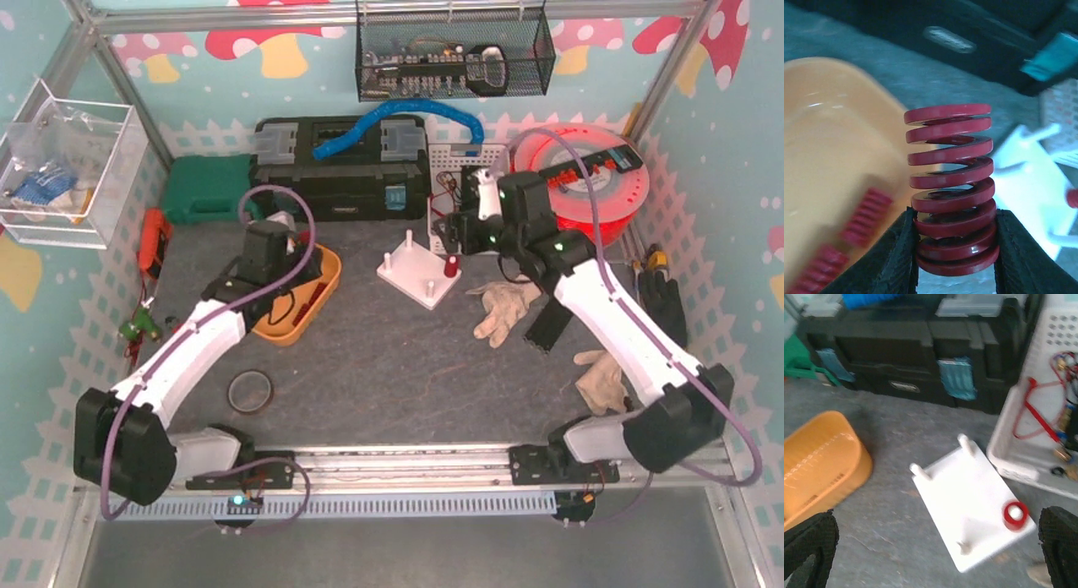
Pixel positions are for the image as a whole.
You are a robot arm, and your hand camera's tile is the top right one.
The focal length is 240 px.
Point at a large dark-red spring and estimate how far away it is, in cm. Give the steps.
Pixel: (950, 184)
Endpoints: (947, 105), (957, 275)
Span in pixels = √((957 − 947)² + (275 − 105)²) = 170 px
Physical span ≈ 5.6 cm
Distance from the camera = focal length × physical span ÷ span in pixels = 240 × 5.6 ÷ 170 = 7.9 cm
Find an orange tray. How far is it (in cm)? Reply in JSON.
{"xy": [815, 171], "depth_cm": 24.0}
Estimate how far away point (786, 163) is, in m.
0.230
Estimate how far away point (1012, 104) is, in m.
0.406
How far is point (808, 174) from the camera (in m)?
0.236
